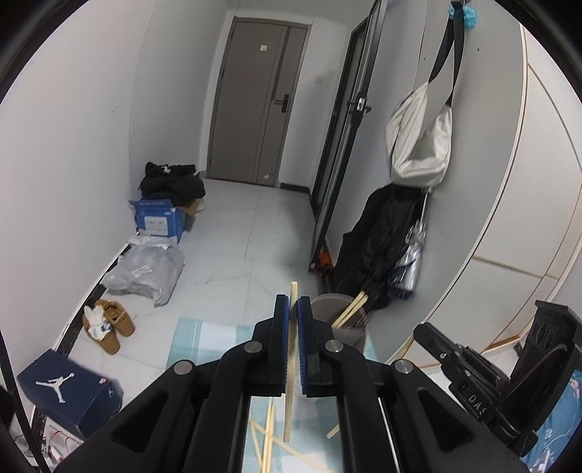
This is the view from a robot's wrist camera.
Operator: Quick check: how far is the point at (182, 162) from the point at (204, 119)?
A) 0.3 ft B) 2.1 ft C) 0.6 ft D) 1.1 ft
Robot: B)
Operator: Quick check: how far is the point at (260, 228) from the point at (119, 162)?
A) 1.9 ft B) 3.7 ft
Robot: B)
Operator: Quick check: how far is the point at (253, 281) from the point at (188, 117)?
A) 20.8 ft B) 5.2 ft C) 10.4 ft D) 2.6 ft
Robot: B)
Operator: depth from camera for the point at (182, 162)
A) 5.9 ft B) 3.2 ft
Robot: A)
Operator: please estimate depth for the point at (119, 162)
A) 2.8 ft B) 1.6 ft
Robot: A)
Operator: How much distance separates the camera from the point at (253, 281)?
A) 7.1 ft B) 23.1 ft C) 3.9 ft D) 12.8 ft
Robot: C)
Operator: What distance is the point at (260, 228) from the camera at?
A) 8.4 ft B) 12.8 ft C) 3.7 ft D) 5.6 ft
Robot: D)
